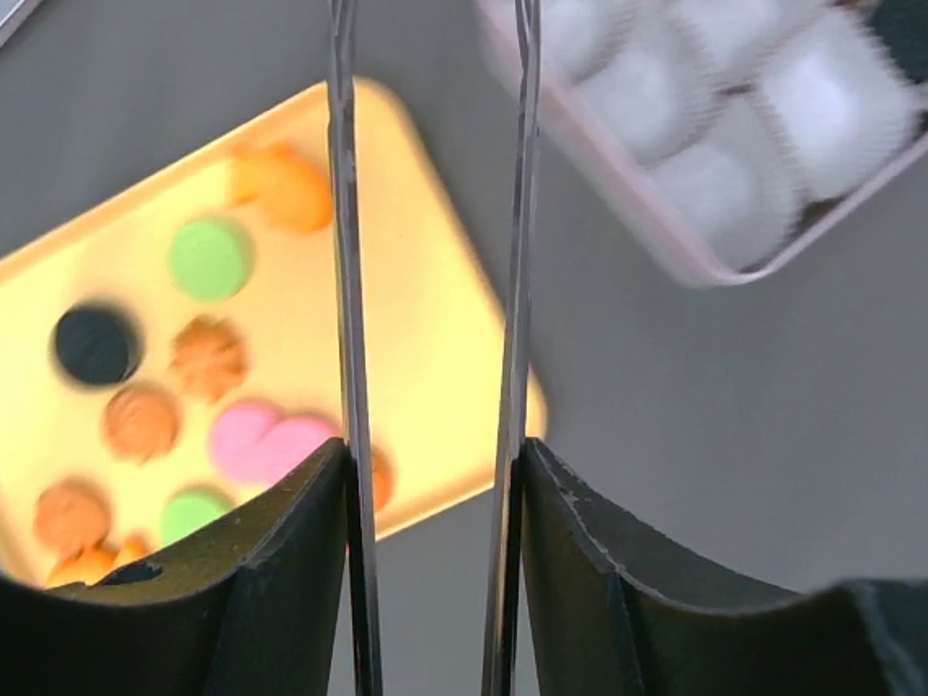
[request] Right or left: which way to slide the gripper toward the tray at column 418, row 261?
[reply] left
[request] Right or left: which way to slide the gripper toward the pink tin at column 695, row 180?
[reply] right
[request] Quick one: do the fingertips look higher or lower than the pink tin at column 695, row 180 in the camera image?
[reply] lower
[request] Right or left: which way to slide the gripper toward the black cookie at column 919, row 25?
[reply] right
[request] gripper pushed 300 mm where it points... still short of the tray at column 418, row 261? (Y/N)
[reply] N
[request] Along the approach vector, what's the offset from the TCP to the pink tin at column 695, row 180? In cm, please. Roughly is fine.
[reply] 17
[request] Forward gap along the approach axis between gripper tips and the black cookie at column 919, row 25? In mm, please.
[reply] 222
